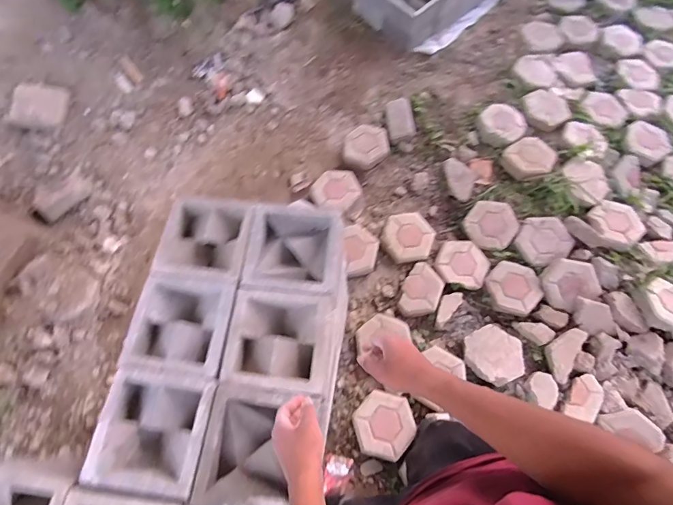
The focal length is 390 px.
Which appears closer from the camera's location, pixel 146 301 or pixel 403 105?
pixel 146 301

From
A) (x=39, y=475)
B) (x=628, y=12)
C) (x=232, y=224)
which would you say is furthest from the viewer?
(x=628, y=12)

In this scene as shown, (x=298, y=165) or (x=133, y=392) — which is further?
(x=298, y=165)

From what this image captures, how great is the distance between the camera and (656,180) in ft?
5.452

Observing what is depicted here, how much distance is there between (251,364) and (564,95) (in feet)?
6.177

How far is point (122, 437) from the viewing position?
29.15 inches

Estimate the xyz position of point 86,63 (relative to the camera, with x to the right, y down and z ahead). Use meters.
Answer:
(-1.258, -0.949, 1.963)

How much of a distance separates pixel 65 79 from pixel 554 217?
92.19 inches

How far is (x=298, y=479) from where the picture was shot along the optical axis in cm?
48.3

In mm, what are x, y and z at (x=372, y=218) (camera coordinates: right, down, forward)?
(154, -144, 1640)

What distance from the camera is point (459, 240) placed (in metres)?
1.586

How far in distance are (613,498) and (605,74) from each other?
2.085 m

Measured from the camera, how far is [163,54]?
2029mm

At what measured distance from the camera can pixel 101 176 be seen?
1762 millimetres

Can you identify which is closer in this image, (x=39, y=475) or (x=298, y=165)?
(x=39, y=475)

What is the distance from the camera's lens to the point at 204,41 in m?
2.052

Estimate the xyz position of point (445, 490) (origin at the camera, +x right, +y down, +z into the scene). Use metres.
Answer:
(0.132, 0.287, 0.474)

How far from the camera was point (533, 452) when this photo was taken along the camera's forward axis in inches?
16.29

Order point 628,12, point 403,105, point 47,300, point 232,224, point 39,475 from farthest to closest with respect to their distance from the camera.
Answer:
point 628,12 → point 403,105 → point 47,300 → point 232,224 → point 39,475

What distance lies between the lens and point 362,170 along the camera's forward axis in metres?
1.733

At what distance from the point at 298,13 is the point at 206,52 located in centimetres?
53.2

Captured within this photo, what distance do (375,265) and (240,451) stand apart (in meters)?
0.940

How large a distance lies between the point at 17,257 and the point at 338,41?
171.1cm
